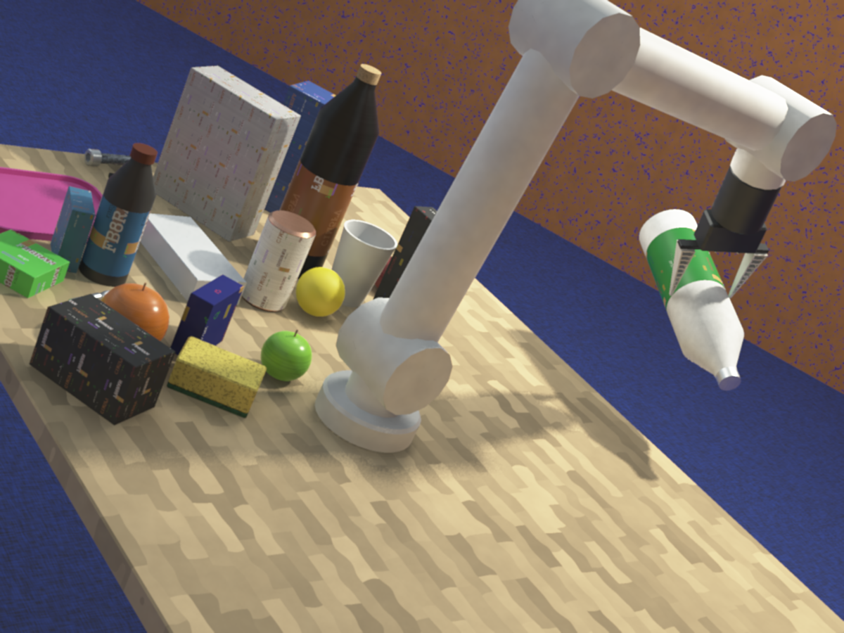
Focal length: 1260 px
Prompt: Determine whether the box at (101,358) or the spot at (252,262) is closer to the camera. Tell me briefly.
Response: Going with the box at (101,358).

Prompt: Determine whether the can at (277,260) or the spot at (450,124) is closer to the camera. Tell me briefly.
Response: Going with the can at (277,260).

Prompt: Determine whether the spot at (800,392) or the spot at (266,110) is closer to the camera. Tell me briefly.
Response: Going with the spot at (266,110).

